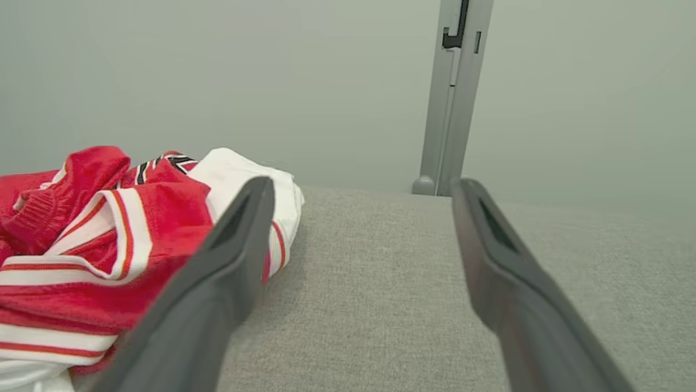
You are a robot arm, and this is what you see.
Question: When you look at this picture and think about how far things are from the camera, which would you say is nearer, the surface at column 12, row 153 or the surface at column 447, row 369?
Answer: the surface at column 447, row 369

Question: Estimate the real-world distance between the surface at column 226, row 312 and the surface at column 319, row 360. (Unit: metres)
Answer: roughly 0.209 meters

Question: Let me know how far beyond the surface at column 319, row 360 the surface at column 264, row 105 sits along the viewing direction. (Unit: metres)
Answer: roughly 0.484 meters

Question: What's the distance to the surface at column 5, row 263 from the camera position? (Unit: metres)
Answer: roughly 0.242 meters

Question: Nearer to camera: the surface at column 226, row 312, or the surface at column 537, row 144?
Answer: the surface at column 226, row 312

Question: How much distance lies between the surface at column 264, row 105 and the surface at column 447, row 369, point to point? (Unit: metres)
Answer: roughly 0.585 meters

